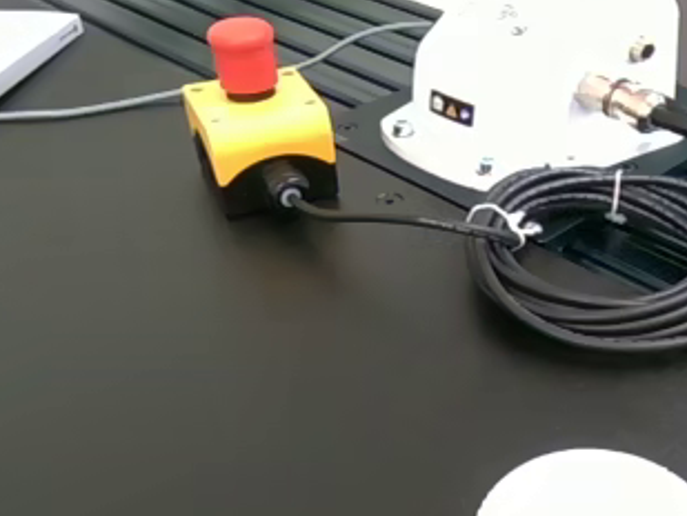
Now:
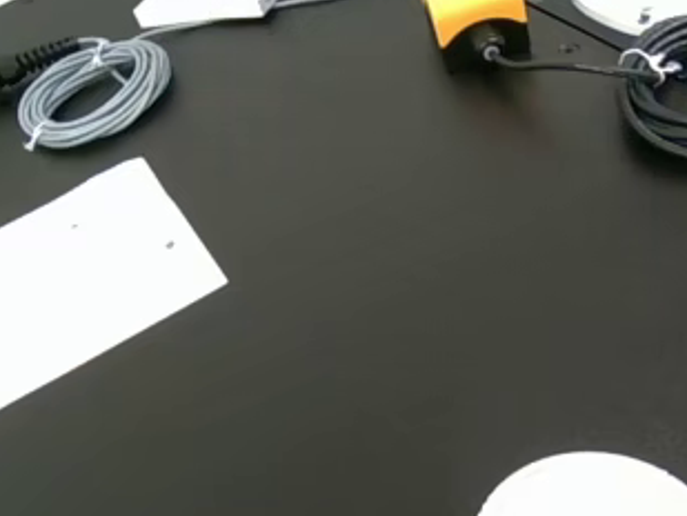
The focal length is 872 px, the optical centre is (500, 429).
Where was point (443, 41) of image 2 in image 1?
[223, 177]
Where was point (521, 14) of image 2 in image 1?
[329, 152]
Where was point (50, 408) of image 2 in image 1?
out of view
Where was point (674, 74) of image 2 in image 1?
[534, 237]
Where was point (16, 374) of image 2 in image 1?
out of view
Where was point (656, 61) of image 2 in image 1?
[515, 220]
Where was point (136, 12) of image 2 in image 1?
out of view
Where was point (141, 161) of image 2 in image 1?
out of view
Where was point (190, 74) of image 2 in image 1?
out of view
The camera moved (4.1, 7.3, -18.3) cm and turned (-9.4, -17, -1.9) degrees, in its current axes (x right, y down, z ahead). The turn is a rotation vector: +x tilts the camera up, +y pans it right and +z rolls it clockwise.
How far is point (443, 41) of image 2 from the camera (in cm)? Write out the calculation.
In image 1: (223, 177)
Lens distortion: small
Without the rotation = (223, 177) rotated by (9.4, 17, 1.9) degrees = (493, 23)
Disparity in x = 493 − 443 = 50 px
Pixels from centre = 493 − 500 = -7 px
Depth = (focal length × move right − pixels from centre × move ahead) / disparity = (872 × 4.1 − (-7) × (-18.3)) / 50 = (3575.2 − 128.1) / 50 = 3447.1 / 50 = 68.9 cm
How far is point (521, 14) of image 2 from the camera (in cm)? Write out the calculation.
In image 1: (329, 152)
Lens distortion: small
Without the rotation = (329, 152) rotated by (9.4, 17, 1.9) degrees = (600, -13)
Disparity in x = 600 − 521 = 79 px
Pixels from centre = 600 − 500 = 100 px
Depth = (focal length × move right − pixels from centre × move ahead) / disparity = (872 × 4.1 − 100 × (-18.3)) / 79 = (3575.2 − (-1830)) / 79 = 5405.2 / 79 = 68.4 cm
